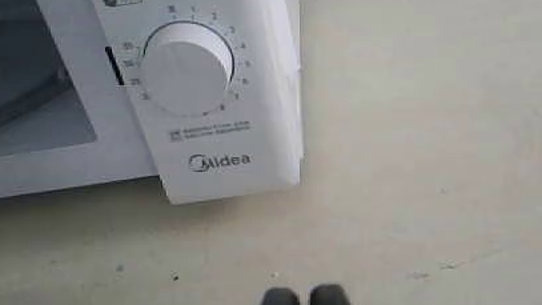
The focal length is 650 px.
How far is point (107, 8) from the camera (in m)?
0.312
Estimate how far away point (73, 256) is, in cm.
40.1
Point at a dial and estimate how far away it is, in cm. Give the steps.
Pixel: (189, 68)
Edge pixels: (144, 53), (228, 85)
Size in the image = √((228 - 144)² + (85 - 53)²) = 90 px
Actual size ≈ 4.3 cm
Distance from the camera = focal length · actual size / size in the image = 650 · 4.3 / 90 = 31.1 cm
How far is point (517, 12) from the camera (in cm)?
56.5
